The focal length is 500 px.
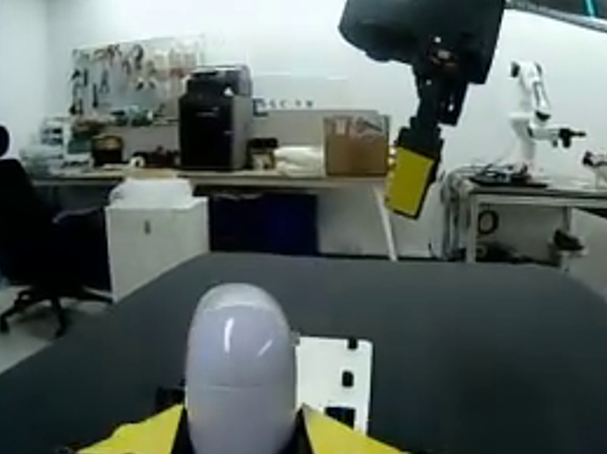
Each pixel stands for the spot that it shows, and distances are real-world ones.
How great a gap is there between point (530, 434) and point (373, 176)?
7.723 ft

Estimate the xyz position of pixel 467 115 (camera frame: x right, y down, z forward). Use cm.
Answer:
(106.7, -70.9, 301.6)

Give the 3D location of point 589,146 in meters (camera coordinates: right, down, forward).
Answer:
(1.859, -0.510, 2.786)

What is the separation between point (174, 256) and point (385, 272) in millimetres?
1782

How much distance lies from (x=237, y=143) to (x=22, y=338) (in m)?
1.679

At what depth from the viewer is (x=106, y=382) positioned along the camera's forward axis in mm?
419

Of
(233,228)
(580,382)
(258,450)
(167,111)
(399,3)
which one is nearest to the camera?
(258,450)

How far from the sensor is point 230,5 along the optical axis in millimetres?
3248

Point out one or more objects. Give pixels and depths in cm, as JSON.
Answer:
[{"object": "earbud case", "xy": [242, 389], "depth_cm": 9.0}]

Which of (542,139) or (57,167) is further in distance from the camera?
(57,167)

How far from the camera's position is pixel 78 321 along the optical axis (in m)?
2.422

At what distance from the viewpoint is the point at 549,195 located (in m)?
2.227

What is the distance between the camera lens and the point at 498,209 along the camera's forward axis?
309.5 cm

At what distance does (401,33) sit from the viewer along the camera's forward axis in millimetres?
308

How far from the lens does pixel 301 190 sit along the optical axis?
124.24 inches

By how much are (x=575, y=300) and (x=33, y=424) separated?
69.0 cm

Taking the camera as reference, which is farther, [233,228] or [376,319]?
[233,228]

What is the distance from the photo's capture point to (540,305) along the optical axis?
63.0 cm
